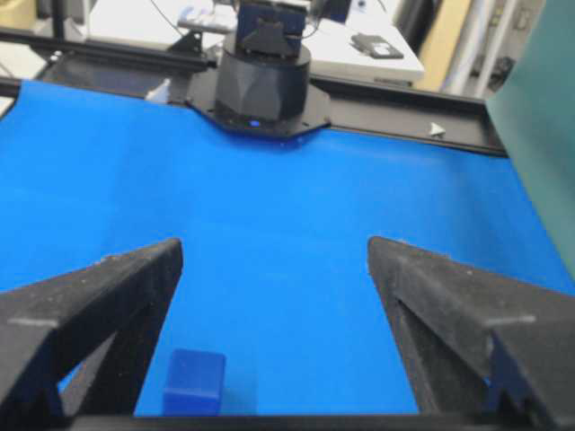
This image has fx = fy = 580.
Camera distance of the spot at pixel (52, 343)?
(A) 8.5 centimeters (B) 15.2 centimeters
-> (A) 8.5 centimeters
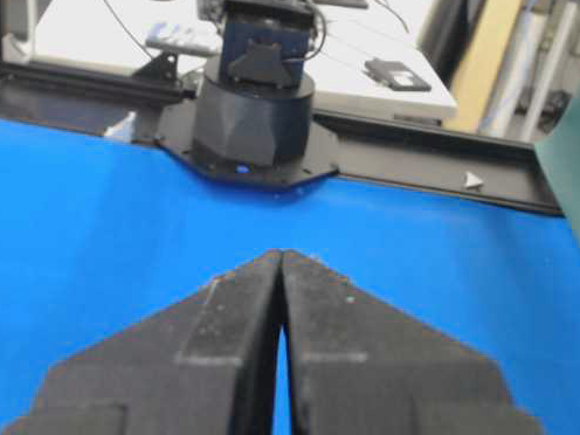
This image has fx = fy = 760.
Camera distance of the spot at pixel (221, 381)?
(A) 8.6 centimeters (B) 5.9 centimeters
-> (A) 8.6 centimeters
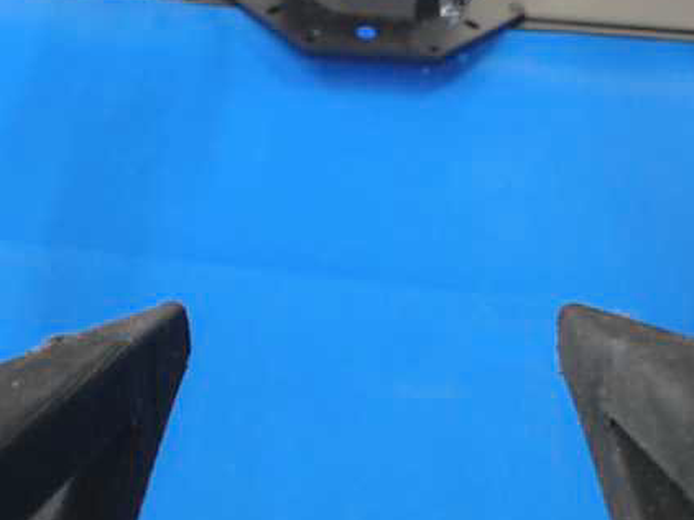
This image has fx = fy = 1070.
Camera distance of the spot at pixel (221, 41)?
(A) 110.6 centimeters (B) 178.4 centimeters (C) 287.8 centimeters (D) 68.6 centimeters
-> (D) 68.6 centimeters
